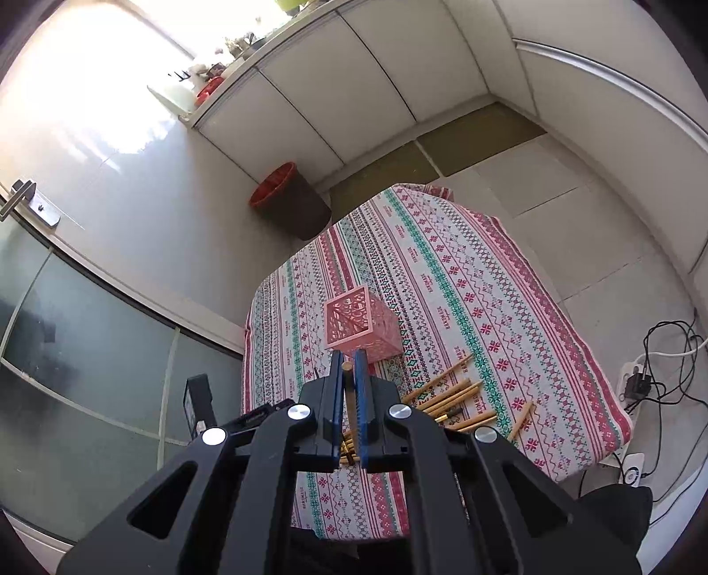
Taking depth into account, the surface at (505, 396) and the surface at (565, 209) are 0.625 m apart.
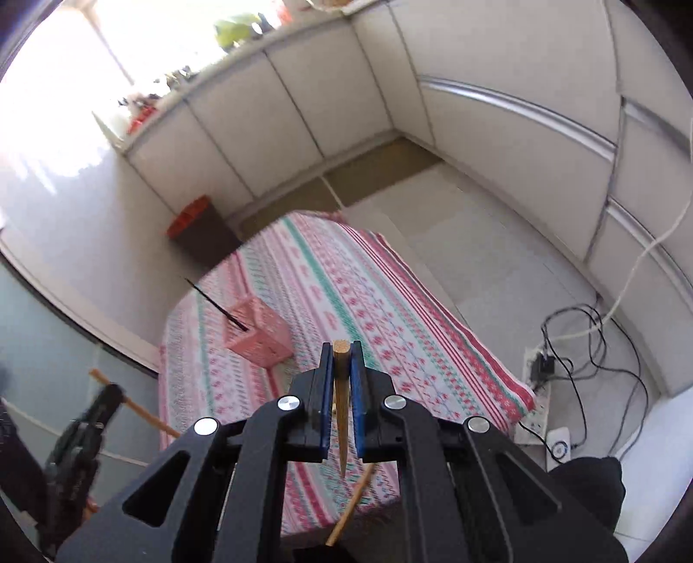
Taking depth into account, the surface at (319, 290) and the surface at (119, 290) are 0.696 m apart.
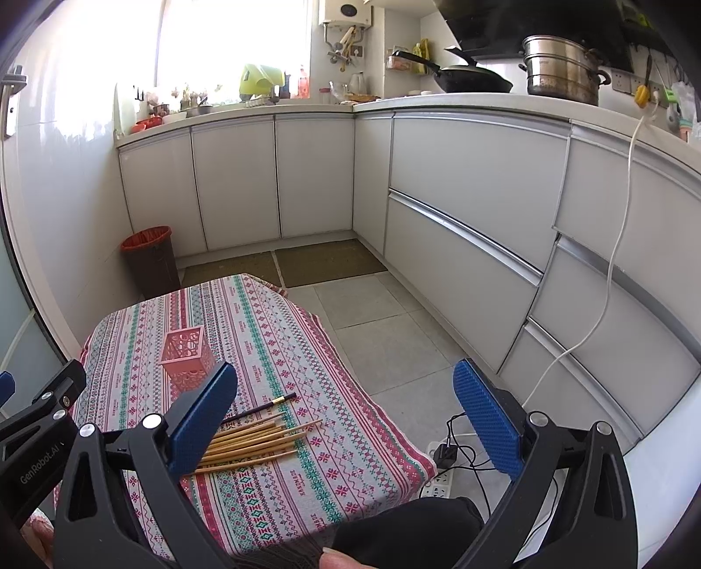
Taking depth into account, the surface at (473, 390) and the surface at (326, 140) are 1.350 m apart.
